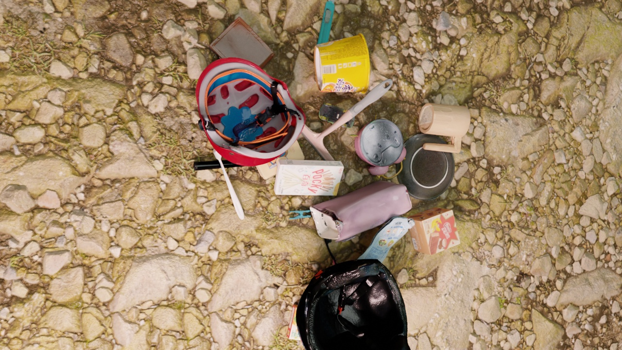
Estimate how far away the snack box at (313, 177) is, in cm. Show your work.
Opposite edges: (275, 177), (341, 179)
Actual span ≈ 15.6 cm
Apparent span = √((341 − 275)² + (179 − 177)²) = 66 px
Focal length ≈ 450 px
Depth = focal length × actual span / apparent span = 450 × 15.6 / 66 = 106.4 cm
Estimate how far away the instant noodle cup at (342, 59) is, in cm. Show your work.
Opposite edges: (358, 34), (357, 92)
Actual span ≈ 13.6 cm
Apparent span = √((358 − 357)² + (92 − 34)²) = 58 px
Depth = focal length × actual span / apparent span = 450 × 13.6 / 58 = 105.5 cm
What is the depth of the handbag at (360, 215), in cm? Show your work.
Opposite edges: (315, 228), (407, 193)
Actual span ≈ 23.2 cm
Apparent span = √((407 − 315)² + (228 − 193)²) = 98 px
Depth = focal length × actual span / apparent span = 450 × 23.2 / 98 = 106.5 cm
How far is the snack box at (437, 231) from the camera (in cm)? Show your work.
Opposite edges: (410, 235), (455, 222)
Actual span ≈ 12.1 cm
Apparent span = √((455 − 410)² + (235 − 222)²) = 47 px
Depth = focal length × actual span / apparent span = 450 × 12.1 / 47 = 115.9 cm
